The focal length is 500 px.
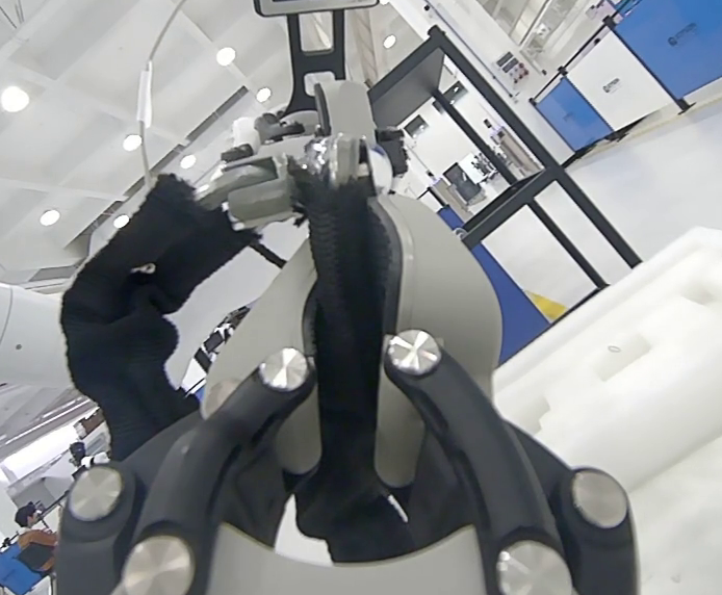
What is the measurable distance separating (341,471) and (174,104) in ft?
22.16

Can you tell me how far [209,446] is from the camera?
80 millimetres

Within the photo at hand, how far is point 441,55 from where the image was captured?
91.0 centimetres

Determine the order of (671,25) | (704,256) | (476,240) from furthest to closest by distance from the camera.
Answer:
(671,25), (476,240), (704,256)

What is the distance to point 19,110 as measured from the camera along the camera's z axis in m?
4.70

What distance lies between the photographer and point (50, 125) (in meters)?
5.12

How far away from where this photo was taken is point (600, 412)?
1.134 ft

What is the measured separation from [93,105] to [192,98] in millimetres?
1237

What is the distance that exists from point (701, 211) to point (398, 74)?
6.085 feet

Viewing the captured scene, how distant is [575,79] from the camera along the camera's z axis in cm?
430.1

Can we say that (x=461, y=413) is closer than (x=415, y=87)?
Yes

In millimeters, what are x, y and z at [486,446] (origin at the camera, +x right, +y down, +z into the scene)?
(18, 22, 77)

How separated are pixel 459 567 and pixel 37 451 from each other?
7.24 metres

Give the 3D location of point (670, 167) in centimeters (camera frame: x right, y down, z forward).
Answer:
(187.7, -77.6, 288.9)

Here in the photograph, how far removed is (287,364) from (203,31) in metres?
6.32

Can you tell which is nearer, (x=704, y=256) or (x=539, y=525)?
(x=539, y=525)

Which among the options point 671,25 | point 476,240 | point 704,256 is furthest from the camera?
point 671,25

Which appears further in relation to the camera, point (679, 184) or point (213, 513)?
point (679, 184)

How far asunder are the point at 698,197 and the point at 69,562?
108.21 inches

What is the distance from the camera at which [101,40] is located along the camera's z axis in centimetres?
465.0

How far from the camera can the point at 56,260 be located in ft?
21.90

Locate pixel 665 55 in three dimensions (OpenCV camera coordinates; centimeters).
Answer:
(222.7, -175.7, 336.3)

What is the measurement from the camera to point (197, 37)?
5.32m
